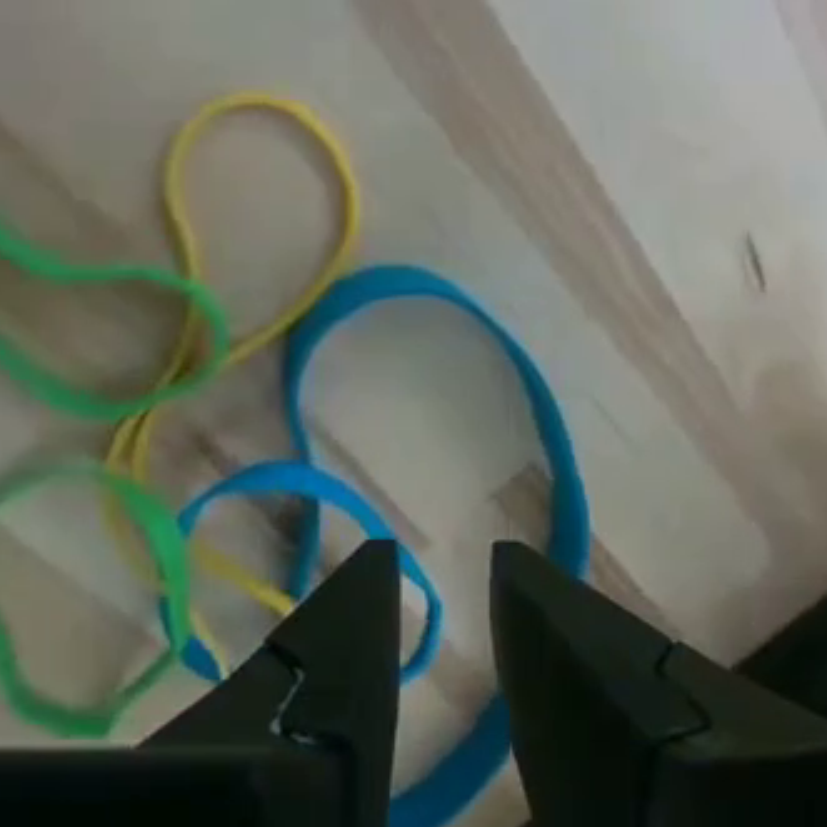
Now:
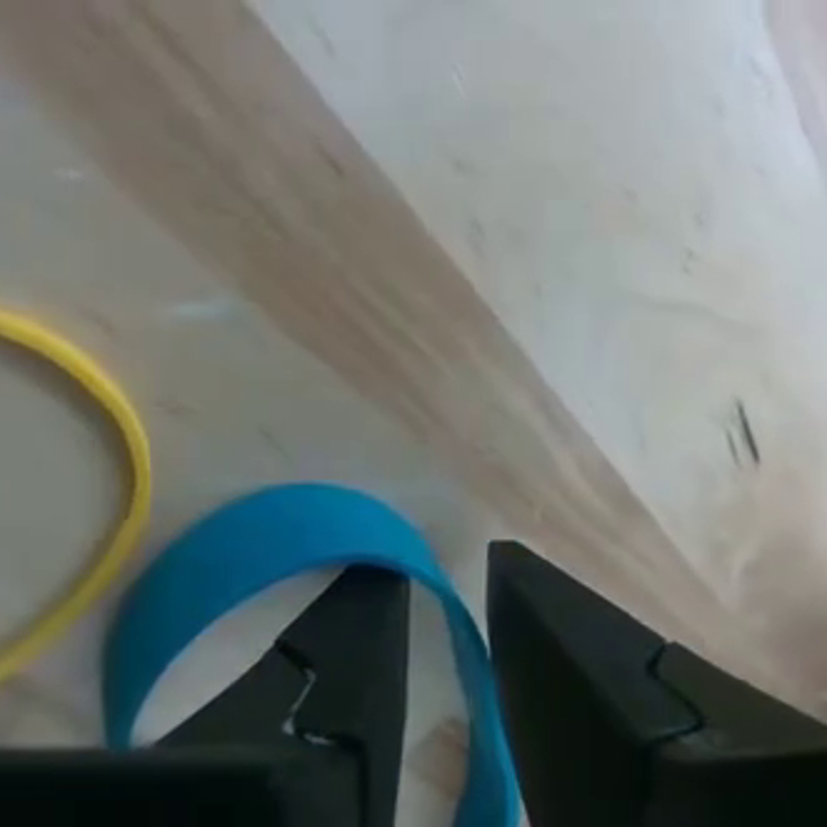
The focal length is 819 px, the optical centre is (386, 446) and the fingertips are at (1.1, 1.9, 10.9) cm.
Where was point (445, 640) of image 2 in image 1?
[525, 407]
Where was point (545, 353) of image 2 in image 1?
[611, 180]
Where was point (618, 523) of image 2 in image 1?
[658, 318]
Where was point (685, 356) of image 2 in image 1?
[710, 197]
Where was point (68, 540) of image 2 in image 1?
[301, 266]
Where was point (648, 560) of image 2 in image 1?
[681, 357]
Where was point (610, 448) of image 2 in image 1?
[655, 259]
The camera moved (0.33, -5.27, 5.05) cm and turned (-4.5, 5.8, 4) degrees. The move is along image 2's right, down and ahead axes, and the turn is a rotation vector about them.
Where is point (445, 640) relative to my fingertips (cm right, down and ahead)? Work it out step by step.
Match in image 1: (525, 407)
Lens distortion: small
Corrected for the turn = (525, 407) rotated by (4.5, -5.8, -4) degrees = (436, 336)
Shift in y = 336 − 640 = -304 px
Pixels from centre = 336 − 446 = -110 px
Depth = (focal length × move down − pixels from centre × move ahead) ÷ shift = (819 × (-5.27) − (-110) × 5.05) ÷ (-304) = (-4316.13 − (-555.5)) ÷ (-304) = -3760.63 ÷ (-304) = 12.4 cm
Right of the camera = (x − centre x) × depth ÷ focal length = (445 − 386) × 12.4 ÷ 819 = 0.9 cm
Down from the camera = (y − centre y) × depth ÷ focal length = (640 − 446) × 12.4 ÷ 819 = 2.9 cm
Offset = (right, down, depth) − fingertips = (0.9, 2.9, 12.4) − (1.1, 1.9, 10.9) = (-0.2, 1.0, 1.5) cm
Between the fingers? maybe
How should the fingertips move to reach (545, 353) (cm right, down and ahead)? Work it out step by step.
Match in image 1: (611, 180)
Lens distortion: small
Corrected for the turn = (611, 180) rotated by (4.5, -5.8, -4) degrees = (508, 101)
Shift in y = 101 − 353 = -252 px
Pixels from centre = 101 − 446 = -345 px
Depth = (focal length × move down − pixels from centre × move ahead) ÷ shift = (819 × (-5.27) − (-345) × 5.05) ÷ (-252) = (-4316.13 − (-1742.25)) ÷ (-252) = -2573.88 ÷ (-252) = 10.2 cm
Right of the camera = (x − centre x) × depth ÷ focal length = (545 − 386) × 10.2 ÷ 819 = 2.0 cm
Down from the camera = (y − centre y) × depth ÷ focal length = (353 − 446) × 10.2 ÷ 819 = -1.2 cm
Offset = (right, down, depth) − fingertips = (2.0, -1.2, 10.2) − (1.1, 1.9, 10.9) = (0.9, -3.1, -0.7) cm
Between the fingers? no
